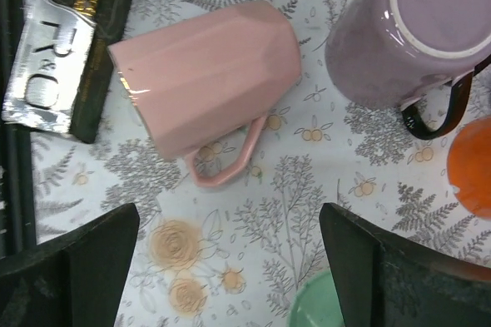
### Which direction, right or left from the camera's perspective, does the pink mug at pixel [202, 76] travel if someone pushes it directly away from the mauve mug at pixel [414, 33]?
left

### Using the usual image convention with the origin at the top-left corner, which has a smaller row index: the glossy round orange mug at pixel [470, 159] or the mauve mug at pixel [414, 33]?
the mauve mug

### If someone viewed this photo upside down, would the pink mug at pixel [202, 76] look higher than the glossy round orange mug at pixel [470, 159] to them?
no

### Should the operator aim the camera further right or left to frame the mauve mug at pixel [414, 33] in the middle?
right

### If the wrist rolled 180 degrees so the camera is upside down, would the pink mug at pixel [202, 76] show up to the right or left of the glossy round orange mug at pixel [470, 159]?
right

